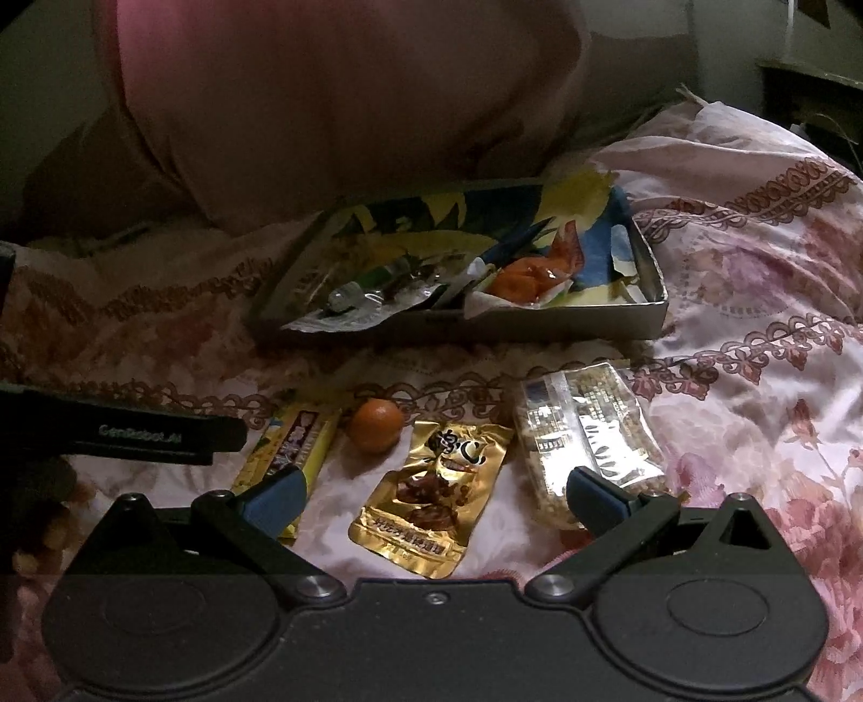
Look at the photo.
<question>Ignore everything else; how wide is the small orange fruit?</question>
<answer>Edge to edge, the small orange fruit spans 37 millimetres.</answer>
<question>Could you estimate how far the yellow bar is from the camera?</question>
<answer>The picture puts the yellow bar at a depth of 240 millimetres.</answer>
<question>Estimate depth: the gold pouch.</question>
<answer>The camera's distance to the gold pouch comes out to 212 millimetres.</answer>
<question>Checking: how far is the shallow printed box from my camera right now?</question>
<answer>From the lens, the shallow printed box is about 269 millimetres away.</answer>
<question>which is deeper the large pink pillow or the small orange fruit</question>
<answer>Of the two, the large pink pillow and the small orange fruit, the farther is the large pink pillow.</answer>
